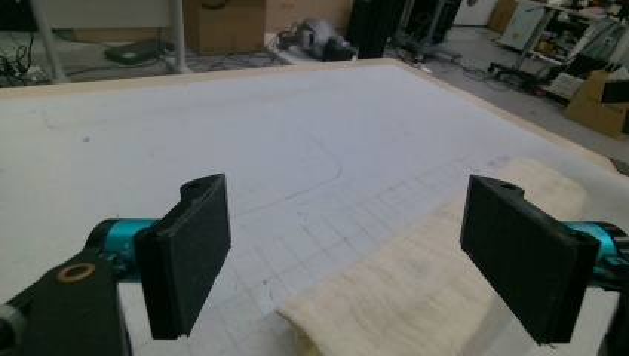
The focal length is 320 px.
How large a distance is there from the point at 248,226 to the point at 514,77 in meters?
3.800

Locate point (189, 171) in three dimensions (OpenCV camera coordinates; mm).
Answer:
(-103, -6, 264)

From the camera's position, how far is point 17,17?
1.980 m

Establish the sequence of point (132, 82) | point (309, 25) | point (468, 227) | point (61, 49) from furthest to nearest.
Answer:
point (309, 25) > point (61, 49) > point (132, 82) > point (468, 227)

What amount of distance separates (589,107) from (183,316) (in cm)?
321.5

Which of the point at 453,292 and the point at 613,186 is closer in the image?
the point at 453,292

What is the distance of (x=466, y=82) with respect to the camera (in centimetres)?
289.4

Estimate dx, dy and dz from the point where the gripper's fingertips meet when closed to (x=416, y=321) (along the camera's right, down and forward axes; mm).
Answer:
(41, 63, 45)

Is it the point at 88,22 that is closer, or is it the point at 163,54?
the point at 88,22

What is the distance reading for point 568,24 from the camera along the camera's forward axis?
12.316ft

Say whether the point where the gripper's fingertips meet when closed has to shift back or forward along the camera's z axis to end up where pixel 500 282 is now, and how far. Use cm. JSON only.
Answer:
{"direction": "back", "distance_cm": 3.1}

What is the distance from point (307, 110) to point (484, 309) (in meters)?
0.285

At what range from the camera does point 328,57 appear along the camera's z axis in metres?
2.446

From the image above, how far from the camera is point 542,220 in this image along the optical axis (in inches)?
2.79

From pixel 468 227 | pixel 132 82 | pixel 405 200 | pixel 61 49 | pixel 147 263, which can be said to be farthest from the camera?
pixel 61 49

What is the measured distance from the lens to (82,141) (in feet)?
0.884

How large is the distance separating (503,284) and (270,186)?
20.4cm

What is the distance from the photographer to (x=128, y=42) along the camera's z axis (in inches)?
83.73

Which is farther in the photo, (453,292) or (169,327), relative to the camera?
(453,292)

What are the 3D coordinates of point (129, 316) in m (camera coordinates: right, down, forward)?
(-0.095, 0.071, 0.165)

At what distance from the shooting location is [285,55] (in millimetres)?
2444

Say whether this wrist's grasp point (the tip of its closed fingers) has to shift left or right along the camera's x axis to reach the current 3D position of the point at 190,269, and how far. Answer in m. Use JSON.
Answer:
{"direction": "left", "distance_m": 0.038}

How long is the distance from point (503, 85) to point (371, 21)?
2.272 metres

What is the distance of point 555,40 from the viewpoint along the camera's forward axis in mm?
3893

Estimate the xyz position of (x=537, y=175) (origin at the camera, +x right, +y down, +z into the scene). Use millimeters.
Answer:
(208, -2, 298)

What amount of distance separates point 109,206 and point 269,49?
2531 mm

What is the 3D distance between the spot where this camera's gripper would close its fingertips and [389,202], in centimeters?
17.3
